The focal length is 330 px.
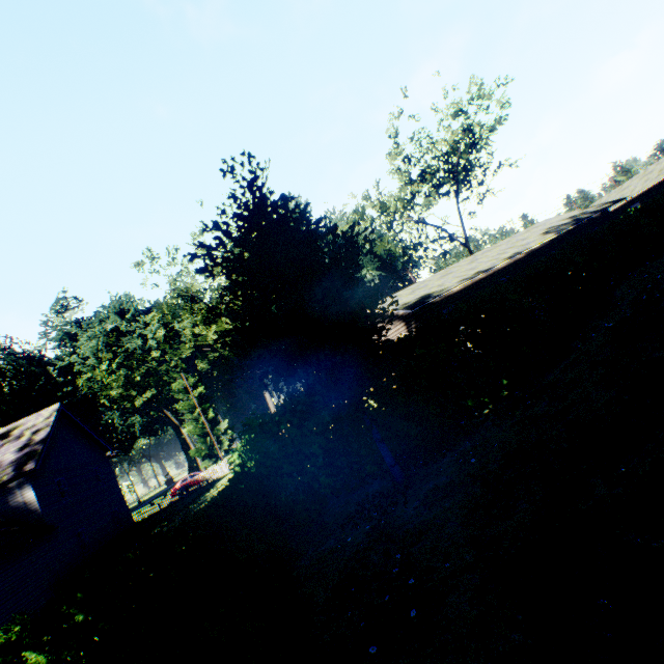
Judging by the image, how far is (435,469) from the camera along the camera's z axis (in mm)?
7980

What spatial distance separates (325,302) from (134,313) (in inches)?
2471

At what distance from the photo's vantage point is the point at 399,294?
2614cm

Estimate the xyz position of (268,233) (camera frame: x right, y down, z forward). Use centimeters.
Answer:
(-164, -253, 855)

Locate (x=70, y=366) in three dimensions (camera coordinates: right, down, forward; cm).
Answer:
(-4786, 635, 6066)

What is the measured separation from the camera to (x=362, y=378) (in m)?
7.85

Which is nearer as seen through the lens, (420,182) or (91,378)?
(420,182)

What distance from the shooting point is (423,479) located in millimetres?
7773

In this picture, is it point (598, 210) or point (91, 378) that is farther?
point (91, 378)

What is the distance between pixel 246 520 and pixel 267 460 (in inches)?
131

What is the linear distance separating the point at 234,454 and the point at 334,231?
36.6ft

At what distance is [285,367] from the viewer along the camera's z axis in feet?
29.8

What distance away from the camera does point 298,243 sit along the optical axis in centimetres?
873

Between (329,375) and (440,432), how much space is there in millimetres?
5155

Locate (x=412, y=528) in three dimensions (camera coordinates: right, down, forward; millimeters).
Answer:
(1465, 3583, 6051)

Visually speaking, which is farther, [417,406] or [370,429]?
[417,406]

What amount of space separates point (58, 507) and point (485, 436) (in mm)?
25047

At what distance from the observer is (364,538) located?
660cm

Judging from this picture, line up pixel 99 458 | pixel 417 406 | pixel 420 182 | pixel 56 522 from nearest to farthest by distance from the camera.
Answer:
1. pixel 417 406
2. pixel 56 522
3. pixel 99 458
4. pixel 420 182

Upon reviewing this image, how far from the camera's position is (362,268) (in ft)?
233

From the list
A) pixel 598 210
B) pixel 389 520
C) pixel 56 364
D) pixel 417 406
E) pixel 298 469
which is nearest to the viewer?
pixel 389 520

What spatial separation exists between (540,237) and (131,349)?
58.3m

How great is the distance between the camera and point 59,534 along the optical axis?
63.2 ft
